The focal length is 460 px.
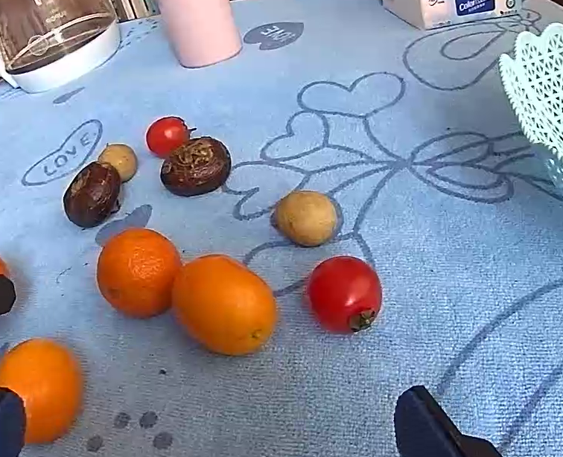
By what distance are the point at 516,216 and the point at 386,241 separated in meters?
0.069

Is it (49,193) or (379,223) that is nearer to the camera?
(379,223)

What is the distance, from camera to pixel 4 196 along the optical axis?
30.1 cm

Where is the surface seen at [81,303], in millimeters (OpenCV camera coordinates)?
(-98, 37, 209)

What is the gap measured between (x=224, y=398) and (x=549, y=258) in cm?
15.4

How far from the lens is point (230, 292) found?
6.35 inches

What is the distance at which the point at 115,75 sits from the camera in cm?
42.4

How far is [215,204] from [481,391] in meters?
0.165

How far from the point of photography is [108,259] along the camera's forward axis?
183 millimetres

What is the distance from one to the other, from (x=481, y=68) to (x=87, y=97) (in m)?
0.345

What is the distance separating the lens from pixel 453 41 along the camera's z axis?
1.158 ft

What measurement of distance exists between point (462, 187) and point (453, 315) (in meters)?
0.081

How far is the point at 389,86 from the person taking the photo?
1.012 ft

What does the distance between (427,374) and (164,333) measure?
109 mm

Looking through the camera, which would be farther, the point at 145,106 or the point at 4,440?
the point at 145,106

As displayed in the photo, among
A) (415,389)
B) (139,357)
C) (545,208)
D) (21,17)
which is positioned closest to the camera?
(415,389)

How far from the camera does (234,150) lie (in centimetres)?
28.4

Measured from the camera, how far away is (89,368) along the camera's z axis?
179 mm

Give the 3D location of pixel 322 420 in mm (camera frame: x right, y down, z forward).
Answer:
(16, 66, 149)

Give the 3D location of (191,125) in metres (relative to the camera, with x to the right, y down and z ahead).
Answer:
(-0.063, -0.075, 0.318)

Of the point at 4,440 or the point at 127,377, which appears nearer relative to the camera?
the point at 4,440

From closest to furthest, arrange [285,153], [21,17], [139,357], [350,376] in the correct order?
1. [350,376]
2. [139,357]
3. [285,153]
4. [21,17]

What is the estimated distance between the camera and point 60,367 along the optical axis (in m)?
0.152
